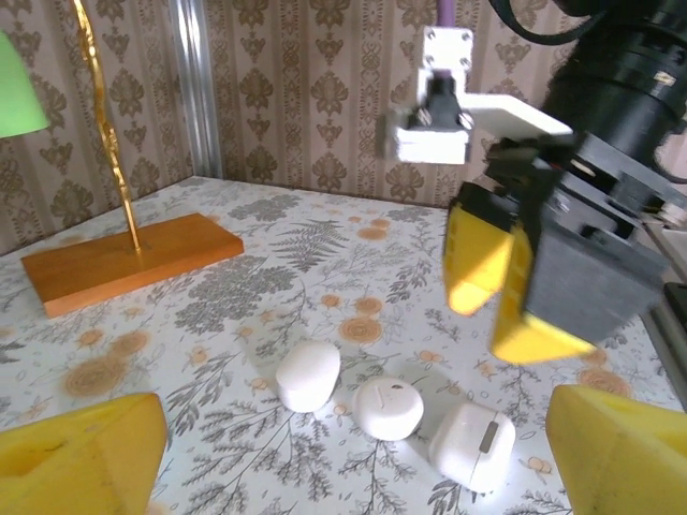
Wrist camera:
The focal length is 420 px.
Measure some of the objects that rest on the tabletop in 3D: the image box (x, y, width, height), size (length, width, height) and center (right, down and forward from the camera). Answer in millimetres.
1. white earbud case: [428, 402, 87, 92]; [51, 44, 22]; [82, 121, 260] mm

